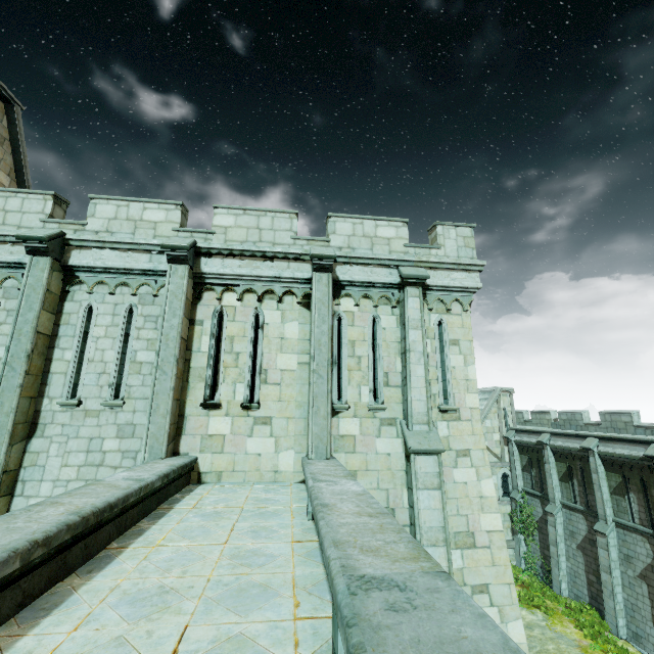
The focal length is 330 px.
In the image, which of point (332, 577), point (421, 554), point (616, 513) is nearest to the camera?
point (332, 577)

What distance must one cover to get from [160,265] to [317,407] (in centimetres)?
545

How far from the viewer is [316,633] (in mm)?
2545

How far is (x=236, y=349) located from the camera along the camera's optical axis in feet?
27.8

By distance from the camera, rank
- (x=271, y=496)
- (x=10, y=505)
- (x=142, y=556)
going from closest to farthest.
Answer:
1. (x=142, y=556)
2. (x=271, y=496)
3. (x=10, y=505)

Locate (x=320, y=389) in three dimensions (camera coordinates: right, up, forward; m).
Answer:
(-0.16, -1.52, 7.89)

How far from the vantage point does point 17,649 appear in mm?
2334

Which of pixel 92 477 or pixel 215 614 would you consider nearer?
pixel 215 614

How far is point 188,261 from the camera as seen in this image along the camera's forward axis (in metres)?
8.19

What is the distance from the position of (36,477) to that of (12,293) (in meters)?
4.49

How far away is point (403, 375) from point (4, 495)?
9.26 m

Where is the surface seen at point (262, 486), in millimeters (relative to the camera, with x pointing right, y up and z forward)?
(-1450, -3572, 7305)

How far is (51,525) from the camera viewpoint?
307 centimetres

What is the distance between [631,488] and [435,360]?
58.3 feet

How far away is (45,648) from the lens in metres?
2.35

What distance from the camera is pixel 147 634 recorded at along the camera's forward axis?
249 centimetres

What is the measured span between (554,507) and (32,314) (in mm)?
29152

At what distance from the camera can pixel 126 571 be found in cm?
348

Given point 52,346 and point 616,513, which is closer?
point 52,346

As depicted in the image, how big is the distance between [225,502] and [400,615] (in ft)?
16.5

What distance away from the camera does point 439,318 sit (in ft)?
30.6

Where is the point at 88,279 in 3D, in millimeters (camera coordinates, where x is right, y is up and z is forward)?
(-6140, 1223, 8414)

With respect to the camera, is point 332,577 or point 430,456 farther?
point 430,456
